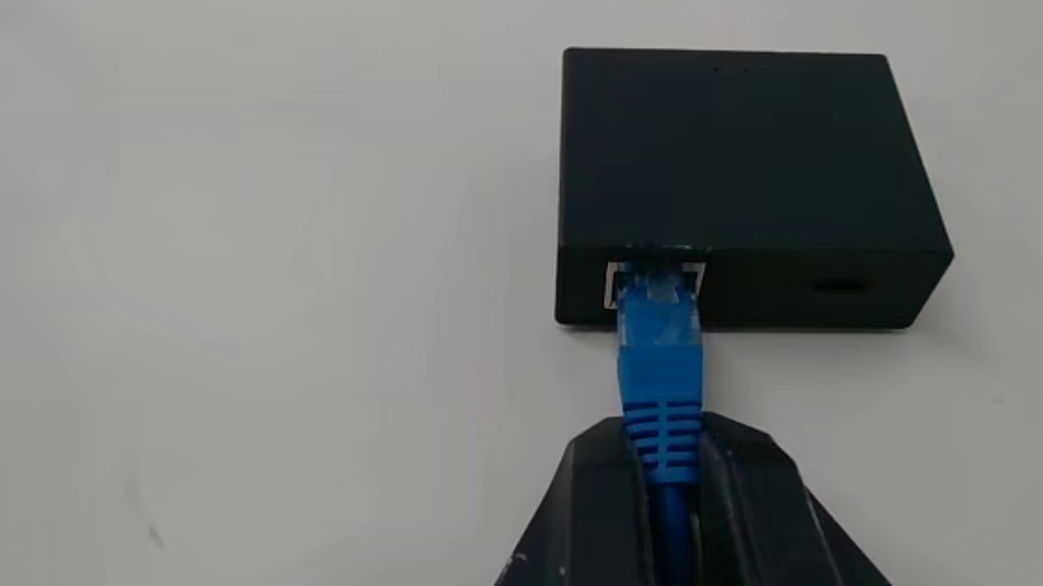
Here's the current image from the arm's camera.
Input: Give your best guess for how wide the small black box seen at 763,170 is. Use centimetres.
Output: 5 centimetres
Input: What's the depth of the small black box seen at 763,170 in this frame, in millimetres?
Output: 103 millimetres
